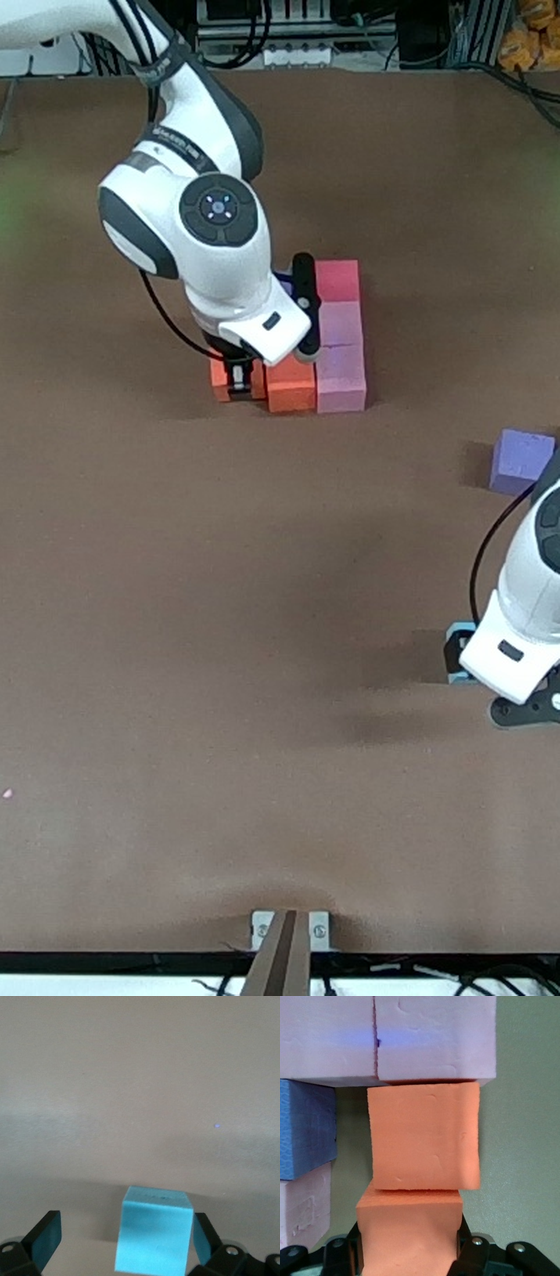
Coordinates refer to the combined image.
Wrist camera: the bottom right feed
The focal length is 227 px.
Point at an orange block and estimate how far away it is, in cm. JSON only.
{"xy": [409, 1232], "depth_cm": 12.4}
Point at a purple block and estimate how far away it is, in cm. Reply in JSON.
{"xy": [287, 1127], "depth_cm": 12.9}
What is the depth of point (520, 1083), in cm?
17.3
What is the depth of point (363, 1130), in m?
0.188
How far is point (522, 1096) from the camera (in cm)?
17.4
